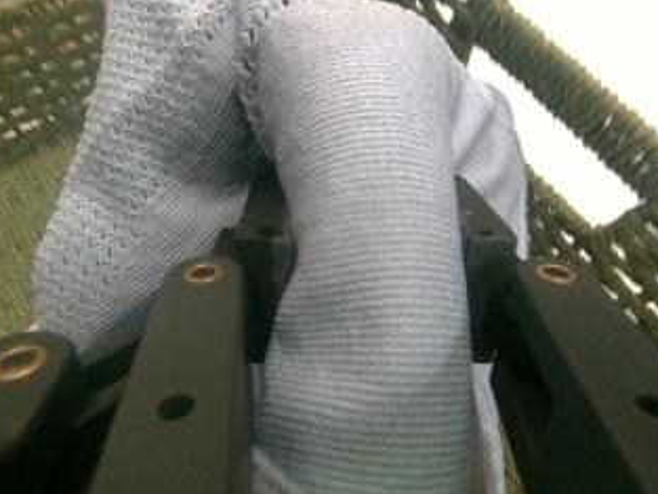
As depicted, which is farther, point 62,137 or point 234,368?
point 62,137

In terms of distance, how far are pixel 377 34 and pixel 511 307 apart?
0.190 feet

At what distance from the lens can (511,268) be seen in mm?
85

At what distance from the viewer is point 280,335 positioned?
0.266 feet

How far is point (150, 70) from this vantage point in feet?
0.320

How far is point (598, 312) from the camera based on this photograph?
0.232 feet

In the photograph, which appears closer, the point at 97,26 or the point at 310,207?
the point at 310,207

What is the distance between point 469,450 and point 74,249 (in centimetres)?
9.0

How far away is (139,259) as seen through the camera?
0.101m

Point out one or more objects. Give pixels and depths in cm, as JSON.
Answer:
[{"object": "fabric", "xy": [373, 257], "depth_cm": 7.6}]

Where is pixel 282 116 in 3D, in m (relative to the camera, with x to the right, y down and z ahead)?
(-0.009, -0.025, 0.089)

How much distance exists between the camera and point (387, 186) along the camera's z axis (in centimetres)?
7.8

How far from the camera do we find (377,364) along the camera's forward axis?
0.239ft

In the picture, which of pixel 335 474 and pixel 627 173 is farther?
pixel 627 173

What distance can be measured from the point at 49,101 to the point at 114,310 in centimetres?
20.4

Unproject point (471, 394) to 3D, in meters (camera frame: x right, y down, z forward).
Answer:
(0.024, 0.025, 0.077)

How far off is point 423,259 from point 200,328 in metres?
0.037

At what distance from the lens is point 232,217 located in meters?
0.105
